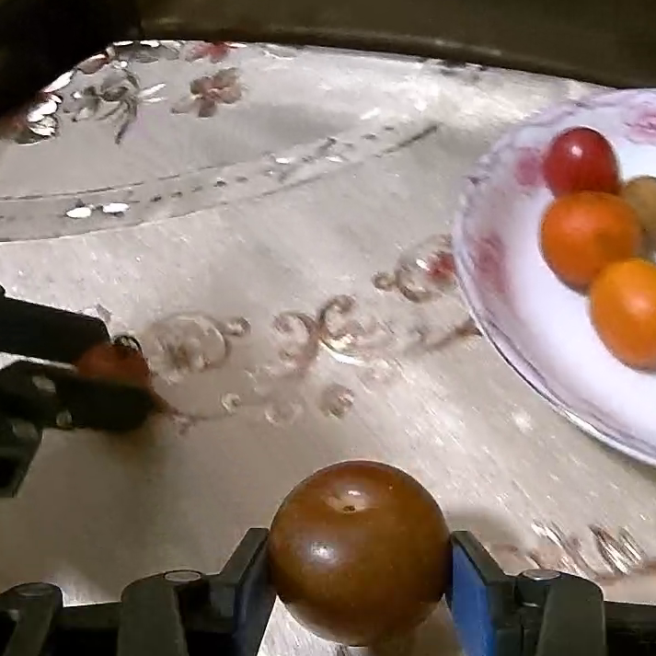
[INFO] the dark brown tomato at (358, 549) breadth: 35 mm
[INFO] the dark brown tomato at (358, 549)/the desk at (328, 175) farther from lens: the desk
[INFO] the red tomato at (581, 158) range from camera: 224 mm
